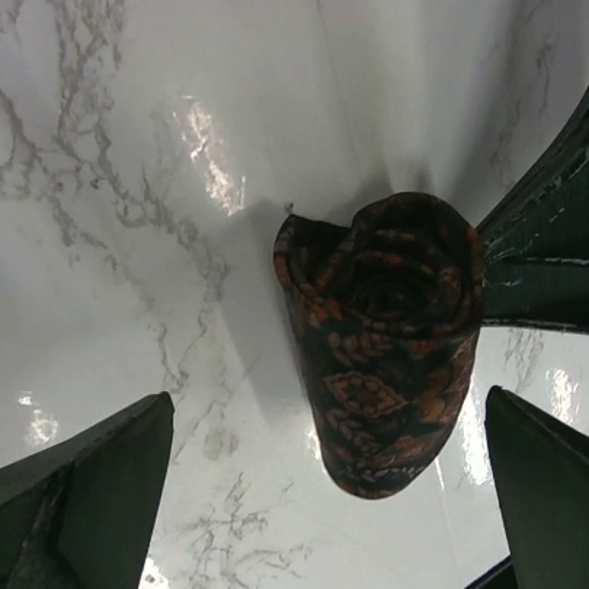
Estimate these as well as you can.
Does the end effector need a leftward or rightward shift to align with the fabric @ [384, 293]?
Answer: right
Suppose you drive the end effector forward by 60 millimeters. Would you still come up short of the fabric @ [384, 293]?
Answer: no
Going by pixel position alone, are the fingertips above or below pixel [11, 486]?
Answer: above
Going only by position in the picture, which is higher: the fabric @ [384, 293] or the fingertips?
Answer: the fabric @ [384, 293]
